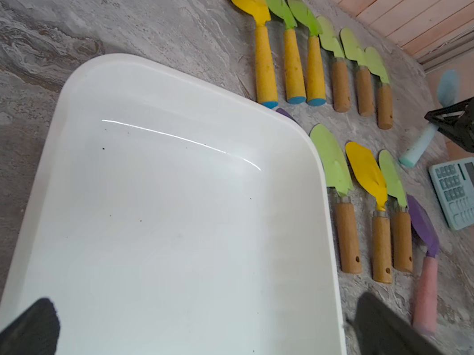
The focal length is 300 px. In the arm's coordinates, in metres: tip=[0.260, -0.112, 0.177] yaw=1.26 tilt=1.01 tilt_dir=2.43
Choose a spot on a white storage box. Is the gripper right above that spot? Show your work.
White storage box: at (179, 213)
Going straight down, the gripper lands at: (92, 295)
Offset right in the image ≈ 0.068 m
Offset up in the image ≈ 0.063 m
Image right, in the arm's axes = (cos(yaw), sin(yaw)) = (cos(1.26), sin(1.26)) = (0.306, 0.952)
Image up, in the arm's axes = (-sin(yaw), cos(yaw)) = (-0.952, 0.306)
Move = offset right · image right + offset up · image up = 0.068 · (0.306, 0.952) + 0.063 · (-0.952, 0.306) = (-0.039, 0.084) m
Target = tip + move = (0.260, -0.112) + (-0.039, 0.084) = (0.221, -0.028) m
Length of the move = √((-0.039)² + 0.084²) = 0.093 m
Lined up (within 0.02 m)? 0.093 ≥ 0.02, so no
